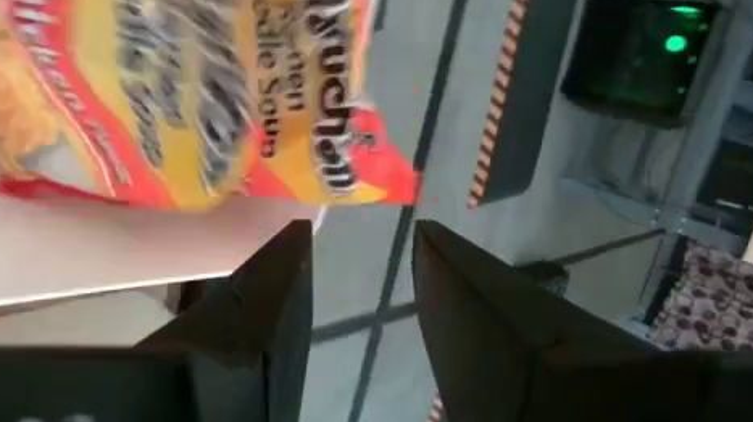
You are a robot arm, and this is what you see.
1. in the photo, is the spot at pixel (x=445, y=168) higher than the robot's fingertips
yes
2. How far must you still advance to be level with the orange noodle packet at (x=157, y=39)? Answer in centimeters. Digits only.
4.7
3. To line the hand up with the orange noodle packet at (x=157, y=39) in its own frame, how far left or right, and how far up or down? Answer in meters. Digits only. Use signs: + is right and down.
[-0.053, -0.035]
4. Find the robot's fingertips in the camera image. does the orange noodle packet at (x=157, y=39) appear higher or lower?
higher
